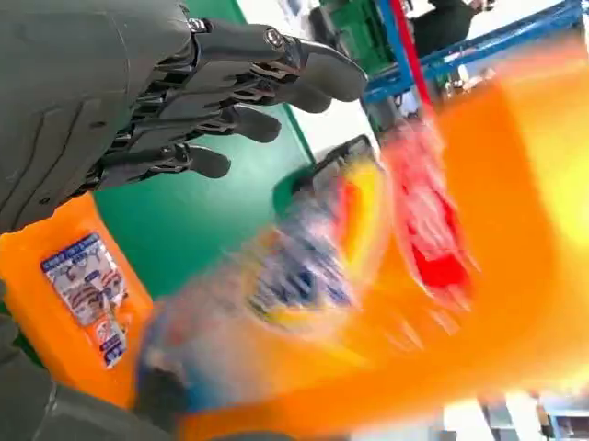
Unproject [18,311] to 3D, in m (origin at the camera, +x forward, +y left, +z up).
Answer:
(0.221, 0.163, -0.054)

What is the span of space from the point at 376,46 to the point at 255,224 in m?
1.799

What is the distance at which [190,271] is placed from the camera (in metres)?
0.397

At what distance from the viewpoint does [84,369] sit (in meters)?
0.233

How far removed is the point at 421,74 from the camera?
197.0 cm

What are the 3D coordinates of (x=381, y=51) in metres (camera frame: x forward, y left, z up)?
(2.038, -0.440, 0.862)

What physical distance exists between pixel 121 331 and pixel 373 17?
6.949ft

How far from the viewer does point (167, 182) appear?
0.396 m

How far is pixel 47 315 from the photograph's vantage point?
0.222 m

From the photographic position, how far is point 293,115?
0.717 meters

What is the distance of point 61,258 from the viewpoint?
226 millimetres

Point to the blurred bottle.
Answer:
(463, 266)

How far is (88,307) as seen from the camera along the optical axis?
9.28 inches
